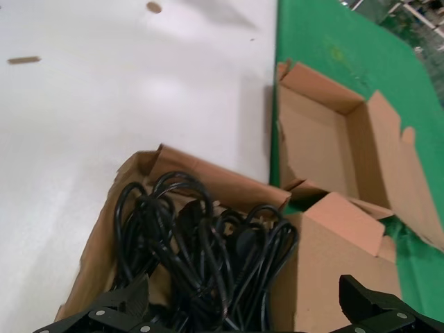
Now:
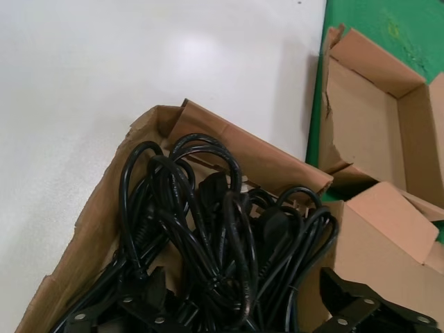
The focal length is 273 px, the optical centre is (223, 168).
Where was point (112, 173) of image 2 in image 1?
[106, 213]
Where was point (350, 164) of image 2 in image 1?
[304, 181]
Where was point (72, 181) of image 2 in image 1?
[70, 222]
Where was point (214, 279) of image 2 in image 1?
[198, 291]
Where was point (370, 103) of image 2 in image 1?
[321, 121]
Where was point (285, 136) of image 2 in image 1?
[250, 160]
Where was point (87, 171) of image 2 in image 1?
[82, 212]
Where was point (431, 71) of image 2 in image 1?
[372, 87]
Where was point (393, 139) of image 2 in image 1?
[344, 151]
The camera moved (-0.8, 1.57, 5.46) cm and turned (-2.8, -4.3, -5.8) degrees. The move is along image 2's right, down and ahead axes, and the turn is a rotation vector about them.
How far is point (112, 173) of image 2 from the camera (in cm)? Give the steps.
In image 1: (106, 213)
Lens distortion: small
With the camera's turn undone = (106, 213) rotated by (2.8, 4.3, 5.8) degrees = (127, 188)
Parallax in x = 127 - 112 = 15 px
Pixels from centre = 127 - 223 = -96 px
Depth = (focal length × move right - pixels from centre × move ahead) / parallax = (273 × (-0.8) - (-96) × 5.46) / 15 = (-218.4 - (-524.16)) / 15 = 305.76 / 15 = 20.4 cm
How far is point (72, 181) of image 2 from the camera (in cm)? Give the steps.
In image 1: (70, 222)
Lens distortion: small
With the camera's turn undone = (70, 222) rotated by (2.8, 4.3, 5.8) degrees = (93, 193)
Parallax in x = 93 - 72 = 21 px
Pixels from centre = 93 - 223 = -130 px
Depth = (focal length × move right - pixels from centre × move ahead) / parallax = (273 × (-0.8) - (-130) × 5.46) / 21 = (-218.4 - (-709.8)) / 21 = 491.4 / 21 = 23.4 cm
